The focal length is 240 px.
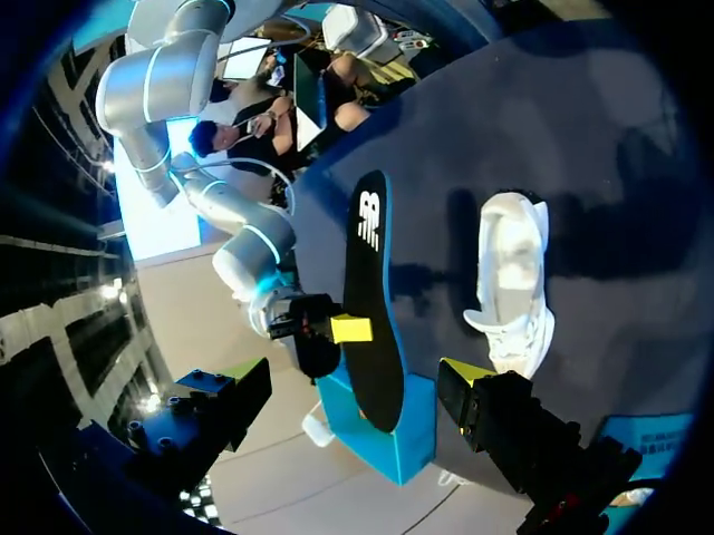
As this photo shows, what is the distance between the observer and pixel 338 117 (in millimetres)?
850

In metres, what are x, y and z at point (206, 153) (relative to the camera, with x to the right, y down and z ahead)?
(-0.786, -0.636, 0.955)

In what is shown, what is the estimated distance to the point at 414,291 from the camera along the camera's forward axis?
0.49 m

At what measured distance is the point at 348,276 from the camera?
23.9cm

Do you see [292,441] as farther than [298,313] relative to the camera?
Yes

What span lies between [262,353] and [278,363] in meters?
0.24

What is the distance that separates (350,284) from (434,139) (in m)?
0.33

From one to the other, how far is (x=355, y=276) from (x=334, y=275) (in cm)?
53.3

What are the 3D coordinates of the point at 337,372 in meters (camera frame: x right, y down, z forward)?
(-0.048, 0.275, 0.609)

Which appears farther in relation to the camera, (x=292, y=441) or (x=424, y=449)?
(x=292, y=441)

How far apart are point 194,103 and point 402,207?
7.676 feet

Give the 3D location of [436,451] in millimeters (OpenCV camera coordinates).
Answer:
(232, 508, 497)

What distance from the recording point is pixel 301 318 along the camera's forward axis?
27.2 cm

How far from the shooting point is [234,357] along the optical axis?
216.7cm

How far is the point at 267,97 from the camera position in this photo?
1.27 m

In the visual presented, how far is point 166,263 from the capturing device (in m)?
1.64

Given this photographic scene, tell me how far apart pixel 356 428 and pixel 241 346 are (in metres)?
1.93

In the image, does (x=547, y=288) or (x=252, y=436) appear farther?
(x=252, y=436)

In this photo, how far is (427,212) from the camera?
1.404 ft

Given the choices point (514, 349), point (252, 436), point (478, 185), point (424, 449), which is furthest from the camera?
point (252, 436)

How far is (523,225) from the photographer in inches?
8.63

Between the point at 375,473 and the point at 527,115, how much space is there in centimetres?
230.6

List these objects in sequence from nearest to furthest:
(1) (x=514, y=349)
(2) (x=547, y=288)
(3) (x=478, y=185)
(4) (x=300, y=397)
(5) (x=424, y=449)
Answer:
(1) (x=514, y=349) → (2) (x=547, y=288) → (3) (x=478, y=185) → (5) (x=424, y=449) → (4) (x=300, y=397)
